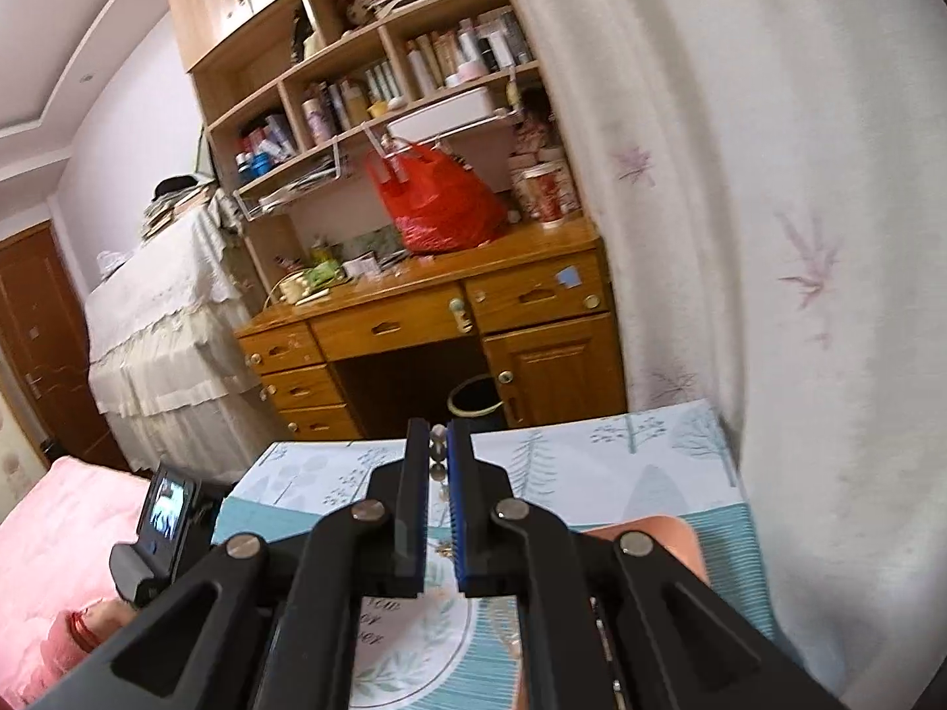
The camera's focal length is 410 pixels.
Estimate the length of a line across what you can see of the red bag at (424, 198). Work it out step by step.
True span ≈ 26.8 cm
Edges: (392, 215), (475, 174)
Span in the image = √((475 - 392)² + (215 - 174)²) = 93 px
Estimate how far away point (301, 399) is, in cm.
133.5
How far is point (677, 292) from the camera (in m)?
0.517
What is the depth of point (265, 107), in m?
1.267
